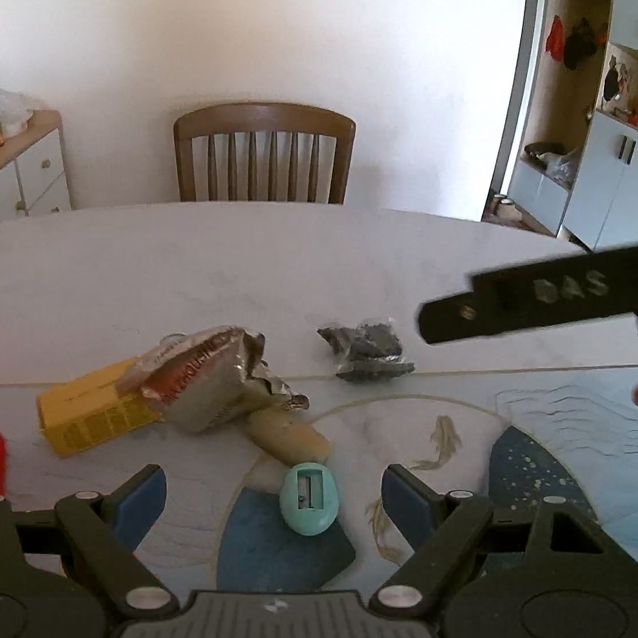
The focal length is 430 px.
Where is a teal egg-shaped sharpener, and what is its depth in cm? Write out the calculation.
Location: (308, 498)
Opposite edges: (278, 499), (339, 499)
Span in the image = 339 − 278 = 61 px
Actual span ≈ 3.0 cm
Depth = focal length × actual span ÷ span in the image = 430 × 3.0 ÷ 61 = 21.1 cm
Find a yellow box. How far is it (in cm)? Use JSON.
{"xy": [89, 414], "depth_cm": 22.5}
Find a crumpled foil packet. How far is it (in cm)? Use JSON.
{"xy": [204, 382], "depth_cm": 21.6}
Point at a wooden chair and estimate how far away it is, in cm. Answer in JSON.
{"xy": [262, 153], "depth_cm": 100.0}
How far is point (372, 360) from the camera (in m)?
0.281
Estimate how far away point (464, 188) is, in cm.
116.6
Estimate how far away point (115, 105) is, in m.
0.900
